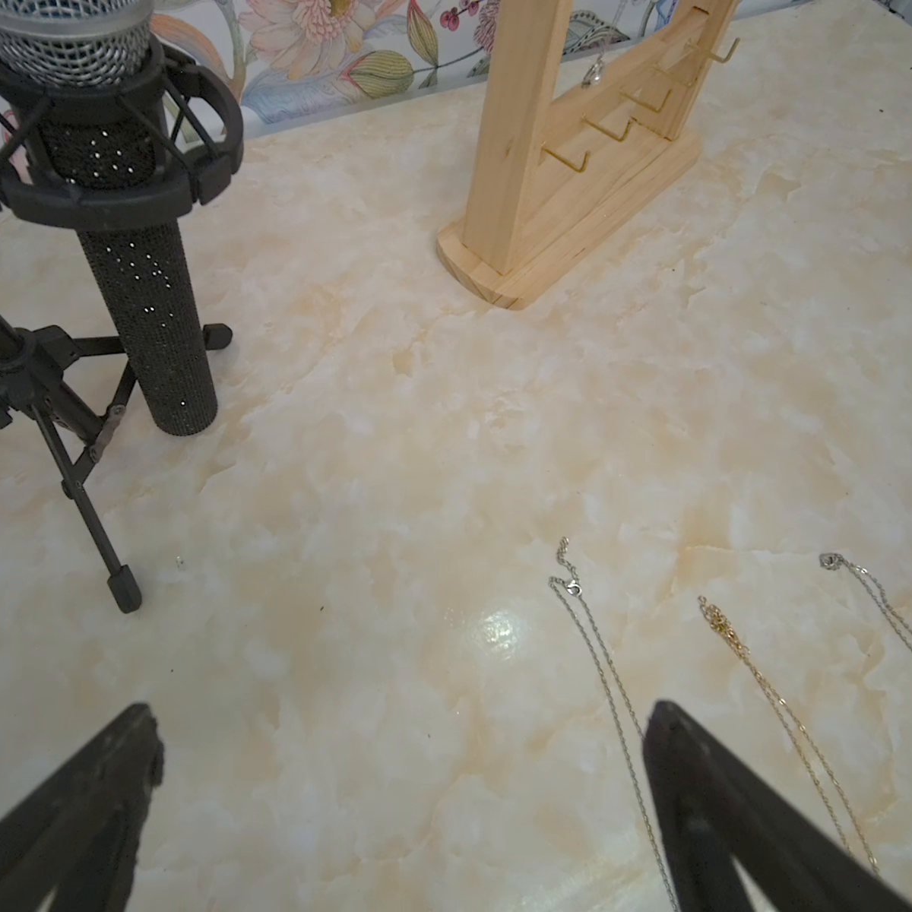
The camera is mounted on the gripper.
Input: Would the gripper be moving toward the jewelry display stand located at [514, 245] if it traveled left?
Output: no
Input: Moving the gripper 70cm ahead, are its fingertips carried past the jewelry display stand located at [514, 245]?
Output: yes
